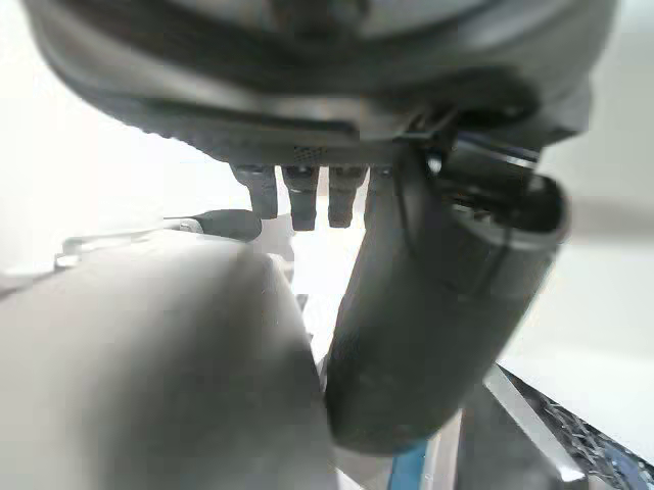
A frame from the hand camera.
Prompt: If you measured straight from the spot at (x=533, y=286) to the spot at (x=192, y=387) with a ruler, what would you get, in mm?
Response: The vector from the spot at (x=533, y=286) to the spot at (x=192, y=387) has a length of 74 millimetres.

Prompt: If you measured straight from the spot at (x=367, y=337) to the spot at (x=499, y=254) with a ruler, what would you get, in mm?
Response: The vector from the spot at (x=367, y=337) to the spot at (x=499, y=254) has a length of 32 millimetres.

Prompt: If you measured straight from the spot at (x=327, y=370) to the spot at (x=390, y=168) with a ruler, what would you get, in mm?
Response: The vector from the spot at (x=327, y=370) to the spot at (x=390, y=168) has a length of 57 millimetres.

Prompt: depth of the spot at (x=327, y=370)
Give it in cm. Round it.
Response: The distance from the camera to the spot at (x=327, y=370) is 9 centimetres.

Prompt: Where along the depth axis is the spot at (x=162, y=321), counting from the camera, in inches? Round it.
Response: The depth of the spot at (x=162, y=321) is 3 inches.

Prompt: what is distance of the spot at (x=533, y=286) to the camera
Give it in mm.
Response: The camera is separated from the spot at (x=533, y=286) by 57 millimetres.

